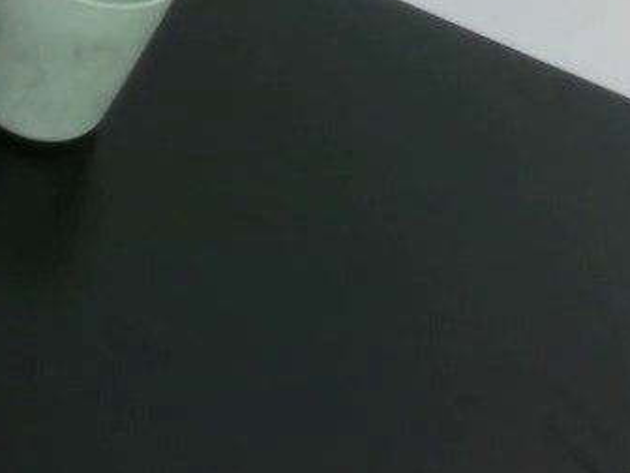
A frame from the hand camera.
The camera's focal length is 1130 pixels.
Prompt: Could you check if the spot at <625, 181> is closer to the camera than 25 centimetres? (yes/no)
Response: No.

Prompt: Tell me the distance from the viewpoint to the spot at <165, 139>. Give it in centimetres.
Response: 48.9 centimetres.

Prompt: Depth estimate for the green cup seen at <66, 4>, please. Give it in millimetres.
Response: 391 millimetres.

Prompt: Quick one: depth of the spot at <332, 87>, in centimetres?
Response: 56.1 centimetres.

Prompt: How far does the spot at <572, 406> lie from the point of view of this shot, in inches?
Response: 19.3 inches.

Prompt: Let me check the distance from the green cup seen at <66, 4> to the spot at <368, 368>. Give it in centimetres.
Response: 18.4 centimetres.

